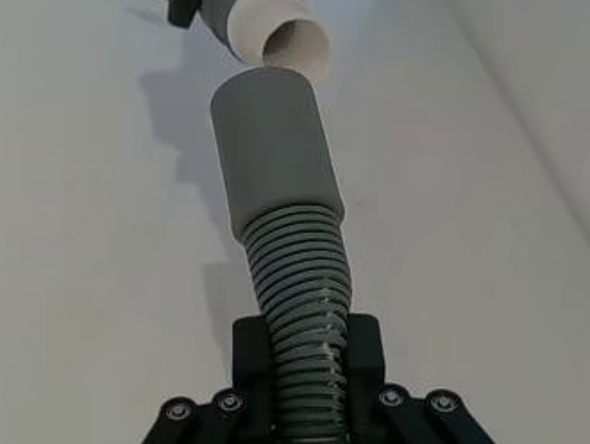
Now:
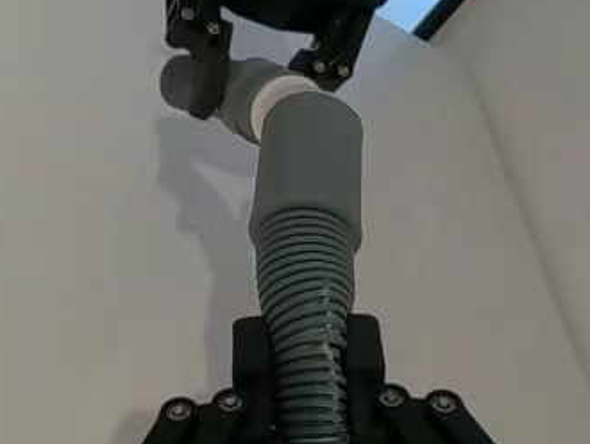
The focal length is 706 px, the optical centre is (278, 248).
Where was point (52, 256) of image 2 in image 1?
[52, 219]
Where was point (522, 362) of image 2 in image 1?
[550, 281]
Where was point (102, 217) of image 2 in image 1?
[99, 176]
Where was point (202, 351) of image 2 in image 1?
[222, 297]
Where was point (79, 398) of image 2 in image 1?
[101, 355]
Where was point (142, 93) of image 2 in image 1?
[122, 53]
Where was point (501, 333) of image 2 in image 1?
[524, 256]
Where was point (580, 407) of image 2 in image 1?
out of view
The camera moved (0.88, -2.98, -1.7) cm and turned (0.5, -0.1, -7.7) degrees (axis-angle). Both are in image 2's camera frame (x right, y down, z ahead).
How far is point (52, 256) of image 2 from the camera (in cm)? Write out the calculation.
Match in image 1: (52, 219)
Lens distortion: small
Corrected for the turn = (52, 219) rotated by (-0.5, 0.1, 7.7) degrees = (59, 195)
Shift in y = 195 − 256 = -61 px
Pixels from centre = 195 − 248 = -53 px
Depth = (focal length × move down − pixels from centre × move ahead) ÷ shift = (706 × (-2.98) − (-53) × (-1.7)) ÷ (-61) = (-2103.88 − 90.1) ÷ (-61) = -2193.98 ÷ (-61) = 36.0 cm
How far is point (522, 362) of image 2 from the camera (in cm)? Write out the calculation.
Match in image 1: (550, 281)
Lens distortion: small
Corrected for the turn = (550, 281) rotated by (-0.5, 0.1, 7.7) degrees = (544, 323)
Shift in y = 323 − 362 = -39 px
Pixels from centre = 323 − 248 = 75 px
Depth = (focal length × move down − pixels from centre × move ahead) ÷ shift = (706 × (-2.98) − 75 × (-1.7)) ÷ (-39) = (-2103.88 − (-127.5)) ÷ (-39) = -1976.38 ÷ (-39) = 50.7 cm
